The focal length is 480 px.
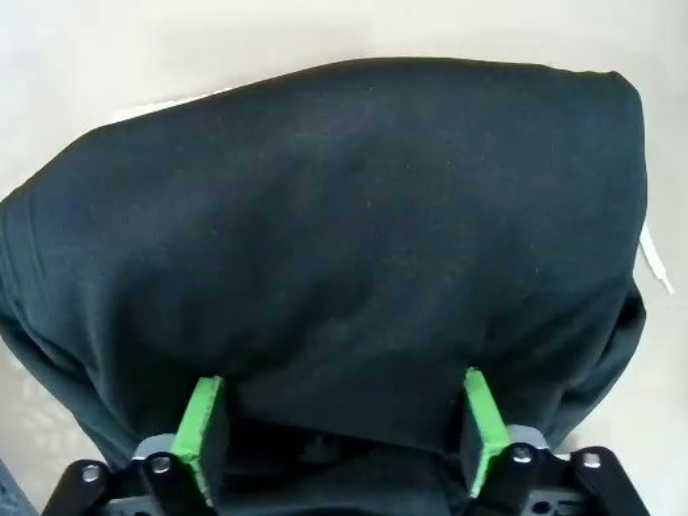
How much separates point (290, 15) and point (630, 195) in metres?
0.134

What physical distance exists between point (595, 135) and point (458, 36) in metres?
0.074

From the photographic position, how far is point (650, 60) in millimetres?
170

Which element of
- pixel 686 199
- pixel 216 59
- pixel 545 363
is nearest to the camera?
pixel 545 363

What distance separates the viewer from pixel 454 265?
4.64 inches

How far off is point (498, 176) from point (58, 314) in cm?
12.5

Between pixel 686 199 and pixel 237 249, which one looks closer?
pixel 237 249

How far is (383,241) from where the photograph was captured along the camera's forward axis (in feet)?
0.379

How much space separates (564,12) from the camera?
0.535 feet

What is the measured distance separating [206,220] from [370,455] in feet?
0.266

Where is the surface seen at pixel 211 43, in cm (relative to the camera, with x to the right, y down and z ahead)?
(-5.0, -8.1, 16.2)

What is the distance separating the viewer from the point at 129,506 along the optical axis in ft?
0.269

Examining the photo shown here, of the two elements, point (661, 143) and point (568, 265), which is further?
point (661, 143)

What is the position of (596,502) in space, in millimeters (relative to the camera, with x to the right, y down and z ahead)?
(52, 51, 79)

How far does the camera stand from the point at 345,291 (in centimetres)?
11.7

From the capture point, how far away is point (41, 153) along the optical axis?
16.9 cm

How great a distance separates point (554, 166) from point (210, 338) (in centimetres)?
10.2

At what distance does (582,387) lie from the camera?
14.4cm

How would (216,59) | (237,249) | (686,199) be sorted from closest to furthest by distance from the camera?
(237,249) → (216,59) → (686,199)

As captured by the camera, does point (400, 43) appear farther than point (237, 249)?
Yes

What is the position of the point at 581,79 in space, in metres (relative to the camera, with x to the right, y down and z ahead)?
(0.070, -0.051, 0.120)

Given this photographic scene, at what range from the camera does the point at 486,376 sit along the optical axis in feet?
0.431

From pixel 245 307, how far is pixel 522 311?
7.5 cm
